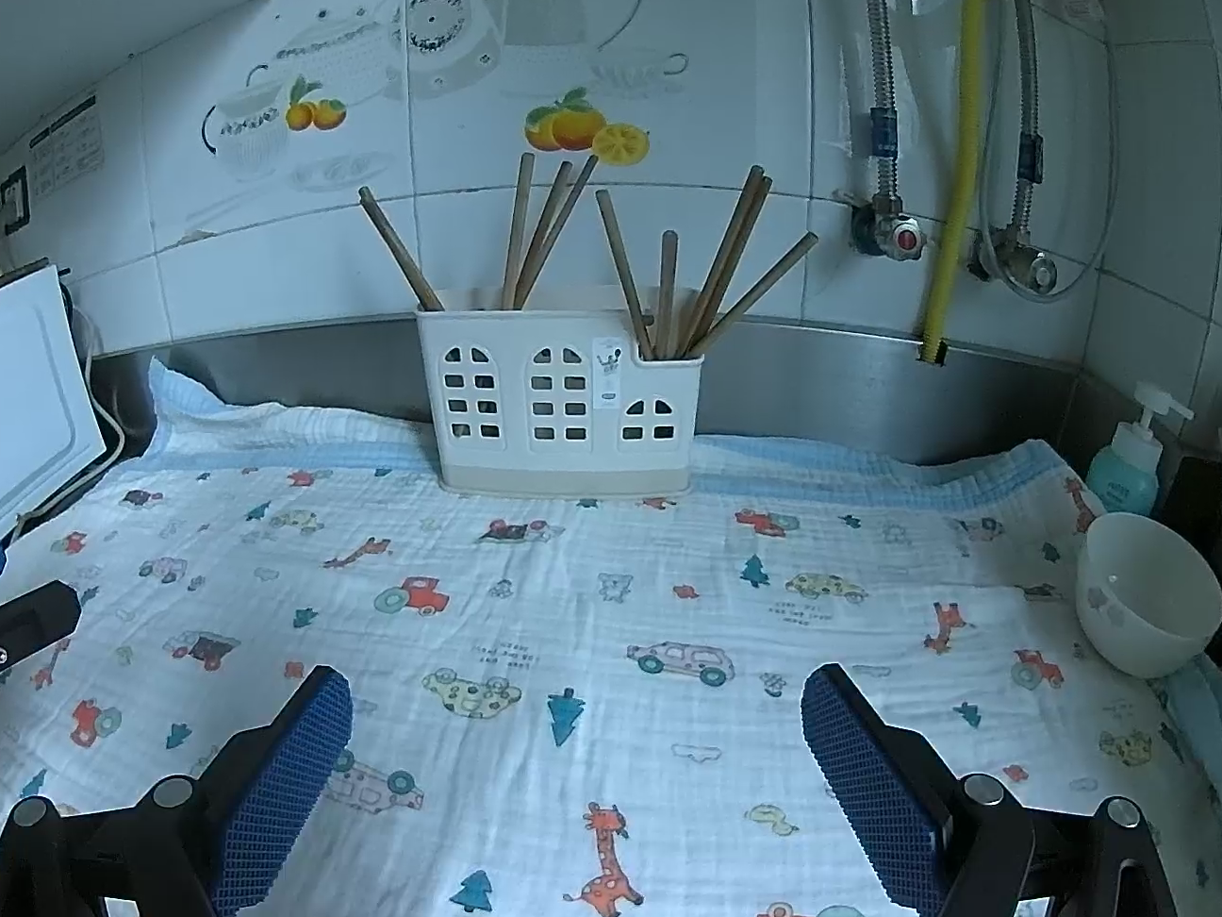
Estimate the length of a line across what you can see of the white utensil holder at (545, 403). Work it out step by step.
Real size ≈ 18.7 cm
Edges: (429, 392), (698, 392)
Size in pixels = 698 - 429 = 269 px
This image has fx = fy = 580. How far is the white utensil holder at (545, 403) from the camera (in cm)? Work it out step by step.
Depth = focal length · real size / size in pixels = 580 · 18.7 / 269 = 40.3 cm
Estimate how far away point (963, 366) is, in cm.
41.7
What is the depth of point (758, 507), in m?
0.412
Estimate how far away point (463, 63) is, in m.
0.363
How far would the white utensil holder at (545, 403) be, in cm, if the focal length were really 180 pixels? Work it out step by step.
Depth = focal length · real size / size in pixels = 180 · 18.7 / 269 = 12.5 cm
